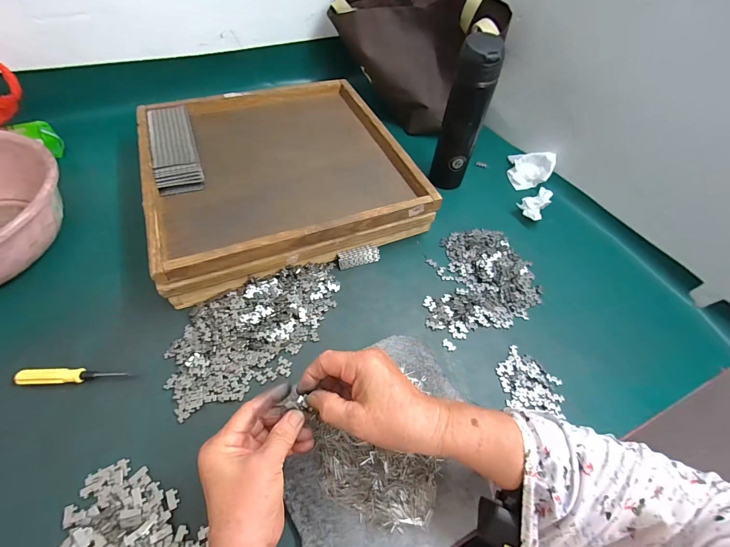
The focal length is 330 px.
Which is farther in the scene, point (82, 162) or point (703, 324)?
point (82, 162)

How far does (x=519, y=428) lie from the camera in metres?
0.27

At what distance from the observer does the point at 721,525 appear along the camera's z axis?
0.705 ft

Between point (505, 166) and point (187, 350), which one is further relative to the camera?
point (505, 166)

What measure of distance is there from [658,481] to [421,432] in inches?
6.72

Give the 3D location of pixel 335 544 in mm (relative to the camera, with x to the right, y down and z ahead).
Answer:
(-27, 248, 300)

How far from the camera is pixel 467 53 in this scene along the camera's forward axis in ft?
1.53

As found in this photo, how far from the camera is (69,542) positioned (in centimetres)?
29.5

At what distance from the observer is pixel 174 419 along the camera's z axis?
36.2 centimetres

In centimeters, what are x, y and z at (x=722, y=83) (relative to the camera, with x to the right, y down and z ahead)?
(40.2, -21.4, 37.0)

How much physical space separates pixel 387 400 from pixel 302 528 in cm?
16.0

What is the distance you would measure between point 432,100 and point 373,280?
441 millimetres

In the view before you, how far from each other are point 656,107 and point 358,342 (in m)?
0.54

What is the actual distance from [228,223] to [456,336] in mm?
354

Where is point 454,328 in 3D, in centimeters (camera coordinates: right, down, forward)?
(12.1, 7.5, 44.4)

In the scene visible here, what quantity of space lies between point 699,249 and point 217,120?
0.79 m

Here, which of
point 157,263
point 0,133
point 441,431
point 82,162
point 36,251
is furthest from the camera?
point 82,162

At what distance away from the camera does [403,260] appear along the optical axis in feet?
1.71

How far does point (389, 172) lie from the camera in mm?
554

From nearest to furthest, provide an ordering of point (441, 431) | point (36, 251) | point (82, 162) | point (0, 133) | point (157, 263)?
point (441, 431), point (157, 263), point (36, 251), point (0, 133), point (82, 162)

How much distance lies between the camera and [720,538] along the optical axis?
21.2cm

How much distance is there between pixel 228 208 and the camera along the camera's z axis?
0.48m

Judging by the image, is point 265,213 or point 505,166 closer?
point 265,213
